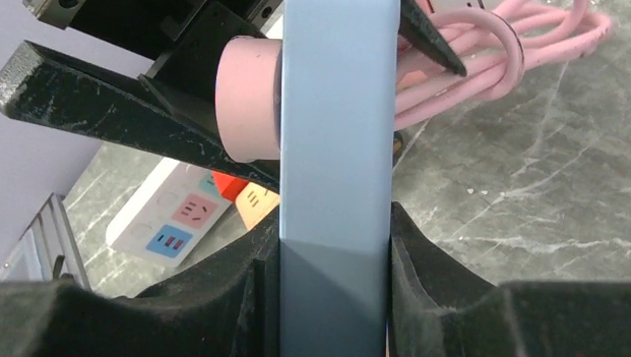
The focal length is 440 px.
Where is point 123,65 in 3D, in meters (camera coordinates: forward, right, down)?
(0.716, -0.301, -0.179)

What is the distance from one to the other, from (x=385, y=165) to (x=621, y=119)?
248mm

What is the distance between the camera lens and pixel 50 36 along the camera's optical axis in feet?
2.139

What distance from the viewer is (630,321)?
3.0 cm

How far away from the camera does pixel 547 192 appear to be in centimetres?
28.3

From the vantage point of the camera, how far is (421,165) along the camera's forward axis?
0.353m

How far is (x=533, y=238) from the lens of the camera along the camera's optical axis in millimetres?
279

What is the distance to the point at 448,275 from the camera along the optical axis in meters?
0.082

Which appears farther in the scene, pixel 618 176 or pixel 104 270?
pixel 104 270

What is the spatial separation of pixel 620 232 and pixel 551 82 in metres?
0.119

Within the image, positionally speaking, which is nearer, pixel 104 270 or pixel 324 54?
pixel 324 54

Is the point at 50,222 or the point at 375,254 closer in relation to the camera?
the point at 375,254

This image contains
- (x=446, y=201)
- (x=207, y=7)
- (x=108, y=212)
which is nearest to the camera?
(x=207, y=7)

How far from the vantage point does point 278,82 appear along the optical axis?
0.114 metres

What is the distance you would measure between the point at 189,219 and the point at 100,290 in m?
0.194

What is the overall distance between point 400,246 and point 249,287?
0.035 m

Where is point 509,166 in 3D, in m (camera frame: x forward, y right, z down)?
(0.306, 0.140, -0.009)

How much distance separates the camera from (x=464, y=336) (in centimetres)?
4.4

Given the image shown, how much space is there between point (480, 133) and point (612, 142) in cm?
9.1

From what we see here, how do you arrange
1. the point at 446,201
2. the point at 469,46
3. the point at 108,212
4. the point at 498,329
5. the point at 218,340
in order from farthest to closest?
the point at 108,212 → the point at 446,201 → the point at 469,46 → the point at 218,340 → the point at 498,329

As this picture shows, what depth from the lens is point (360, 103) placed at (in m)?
0.103

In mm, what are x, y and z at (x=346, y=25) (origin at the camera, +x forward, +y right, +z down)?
(101, 7, -36)
